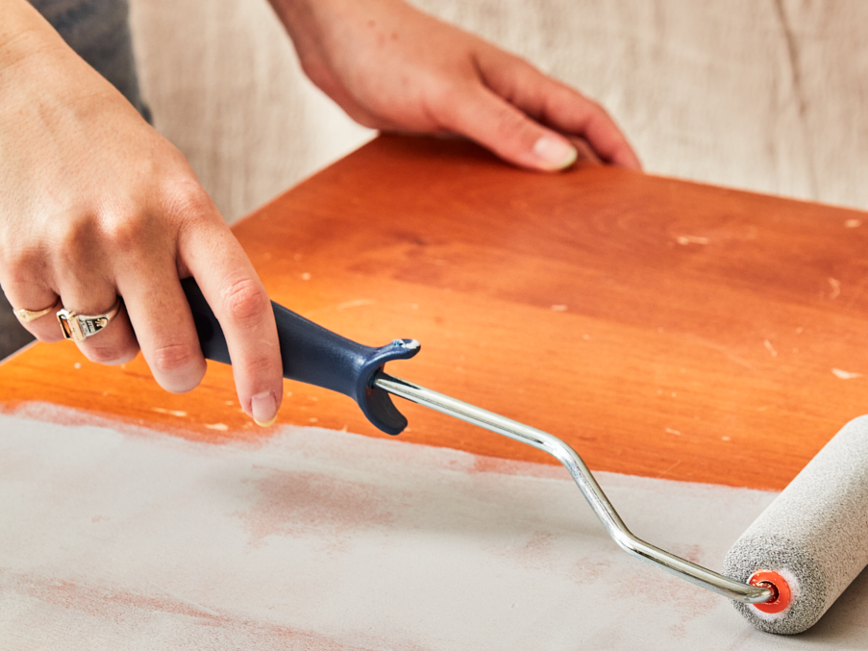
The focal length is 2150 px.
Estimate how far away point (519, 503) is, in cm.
74.0
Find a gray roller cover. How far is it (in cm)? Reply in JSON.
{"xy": [835, 517], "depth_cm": 67.4}
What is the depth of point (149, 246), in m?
0.72
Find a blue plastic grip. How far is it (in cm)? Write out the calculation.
Location: (316, 358)
Endpoints: (188, 302), (405, 418)
Size in pixels = sqrt((405 - 188)**2 + (418 - 302)**2) = 246 px
Actual size ~ 8.3 cm
Depth = focal length * actual size / size in pixels = 2150 * 8.3 / 246 = 72.5 cm
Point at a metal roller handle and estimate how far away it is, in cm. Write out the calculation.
Location: (582, 483)
Endpoints: (380, 371), (773, 601)
Size in pixels = sqrt((773 - 380)**2 + (601 - 371)**2) = 455 px
Actual size ~ 15.1 cm
Depth = focal length * actual size / size in pixels = 2150 * 15.1 / 455 = 71.4 cm
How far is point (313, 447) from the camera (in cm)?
77.4
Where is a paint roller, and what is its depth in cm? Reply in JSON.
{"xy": [752, 568], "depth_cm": 66.8}
